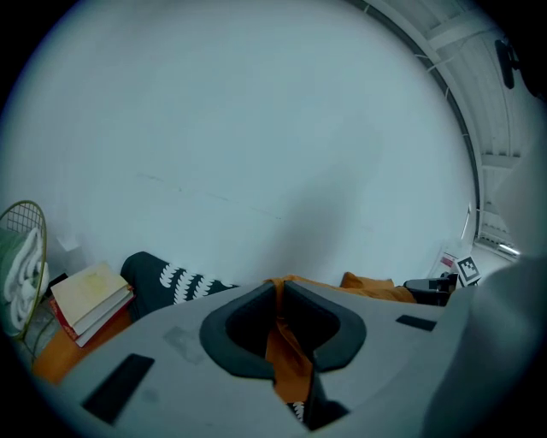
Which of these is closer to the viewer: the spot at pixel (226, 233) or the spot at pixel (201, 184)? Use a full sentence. Measured from the camera, the closer of the spot at pixel (226, 233) and the spot at pixel (201, 184) is the spot at pixel (201, 184).
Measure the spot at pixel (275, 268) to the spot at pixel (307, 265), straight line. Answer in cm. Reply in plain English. Straight-line distance, the spot at pixel (275, 268) to the spot at pixel (307, 265): 11.5 cm.
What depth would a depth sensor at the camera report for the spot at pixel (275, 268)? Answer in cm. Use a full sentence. As far as I can tell, the spot at pixel (275, 268) is 43.0 cm from the camera.
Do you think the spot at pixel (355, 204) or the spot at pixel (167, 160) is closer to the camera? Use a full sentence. Comparing how far the spot at pixel (355, 204) and the spot at pixel (167, 160) are from the camera, the nearer is the spot at pixel (167, 160).
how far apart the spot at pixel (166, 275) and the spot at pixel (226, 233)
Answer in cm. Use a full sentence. The vector from the spot at pixel (166, 275) to the spot at pixel (226, 233) has a length of 25.9 cm.
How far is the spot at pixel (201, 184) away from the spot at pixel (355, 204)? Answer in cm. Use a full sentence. The Euclidean distance from the spot at pixel (201, 184) to the spot at pixel (355, 204) measures 50.2 cm.
